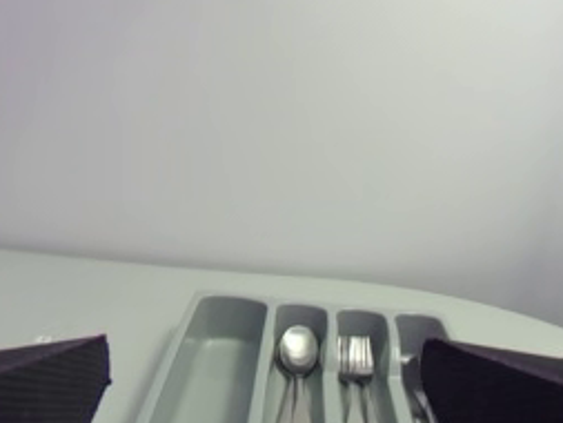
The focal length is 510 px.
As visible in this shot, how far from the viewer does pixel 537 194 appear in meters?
0.79

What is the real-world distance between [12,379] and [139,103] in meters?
0.71

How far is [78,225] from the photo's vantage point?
2.532 ft

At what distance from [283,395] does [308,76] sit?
0.46m

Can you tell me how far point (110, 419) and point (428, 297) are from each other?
510 millimetres

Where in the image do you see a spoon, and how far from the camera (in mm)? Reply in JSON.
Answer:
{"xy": [297, 352], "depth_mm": 515}

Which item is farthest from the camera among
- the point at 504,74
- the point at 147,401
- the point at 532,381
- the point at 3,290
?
the point at 504,74

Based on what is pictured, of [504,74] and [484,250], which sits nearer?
[504,74]

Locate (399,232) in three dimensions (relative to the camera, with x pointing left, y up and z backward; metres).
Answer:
(-0.189, -0.034, -0.797)

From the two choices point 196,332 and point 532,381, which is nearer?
point 532,381

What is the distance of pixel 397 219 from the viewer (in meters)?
0.79

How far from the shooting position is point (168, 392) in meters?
0.40

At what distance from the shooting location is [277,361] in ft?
1.71

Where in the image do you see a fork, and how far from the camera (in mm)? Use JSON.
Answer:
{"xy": [354, 359], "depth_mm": 517}

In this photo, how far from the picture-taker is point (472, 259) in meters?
0.81

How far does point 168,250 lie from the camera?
0.79 metres

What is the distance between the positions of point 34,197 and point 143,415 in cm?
53.2

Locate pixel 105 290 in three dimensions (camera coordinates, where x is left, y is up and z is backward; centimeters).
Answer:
(24.1, -10.8, -66.1)

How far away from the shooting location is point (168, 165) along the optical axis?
753mm
